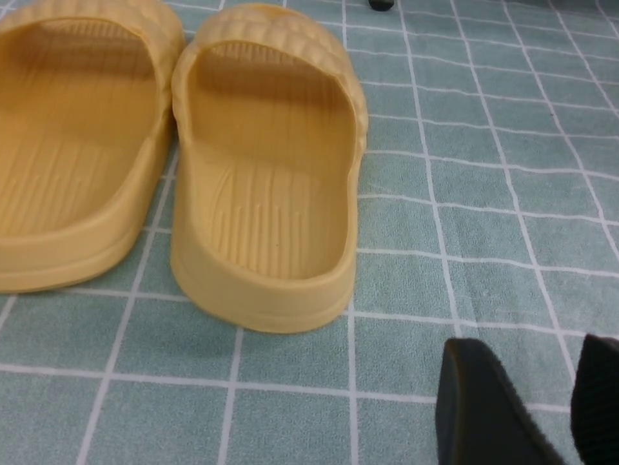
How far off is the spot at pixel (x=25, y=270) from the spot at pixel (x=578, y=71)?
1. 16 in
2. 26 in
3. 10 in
1
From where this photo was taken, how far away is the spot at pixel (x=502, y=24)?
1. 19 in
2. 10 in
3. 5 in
1
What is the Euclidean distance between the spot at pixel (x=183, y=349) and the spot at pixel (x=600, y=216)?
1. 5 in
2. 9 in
2
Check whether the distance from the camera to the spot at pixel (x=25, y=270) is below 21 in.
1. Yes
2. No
1
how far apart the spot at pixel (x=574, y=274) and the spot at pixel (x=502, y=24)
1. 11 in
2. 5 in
1
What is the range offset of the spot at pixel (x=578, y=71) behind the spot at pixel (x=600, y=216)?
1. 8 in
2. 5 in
2
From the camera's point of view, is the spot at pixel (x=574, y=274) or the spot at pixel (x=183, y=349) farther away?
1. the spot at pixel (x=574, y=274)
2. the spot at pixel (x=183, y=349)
1
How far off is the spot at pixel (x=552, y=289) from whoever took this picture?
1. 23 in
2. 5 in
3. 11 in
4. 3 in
3
